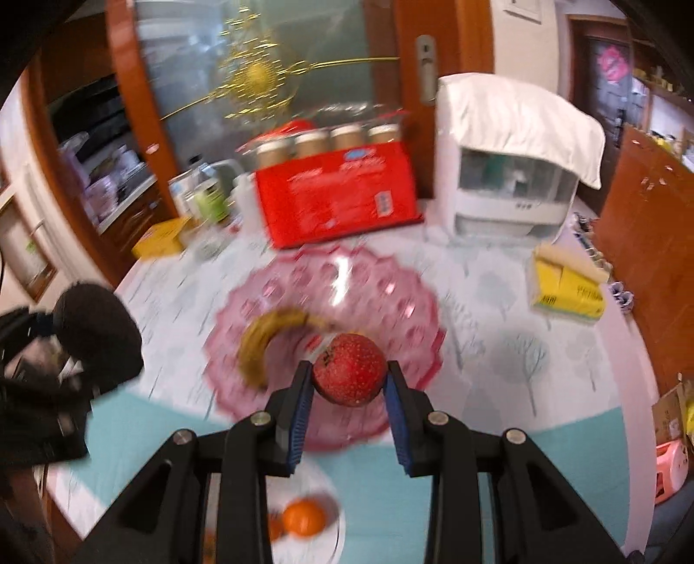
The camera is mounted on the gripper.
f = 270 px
Suppose the small bright red speckled fruit at pixel 350,371 and the yellow tissue pack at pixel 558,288 switched positions. On which side of the small bright red speckled fruit at pixel 350,371 would the yellow tissue pack then be, left or right? Left
If a robot cleared objects in order of distance from the camera, farthest first, would the yellow tissue pack be cleared before the small bright red speckled fruit at pixel 350,371? Yes
If this photo were flipped left to right, would the yellow tissue pack appear to the left or right of the small bright red speckled fruit at pixel 350,371? Left
Is it false that the small bright red speckled fruit at pixel 350,371 is closer to the camera than the yellow tissue pack? No
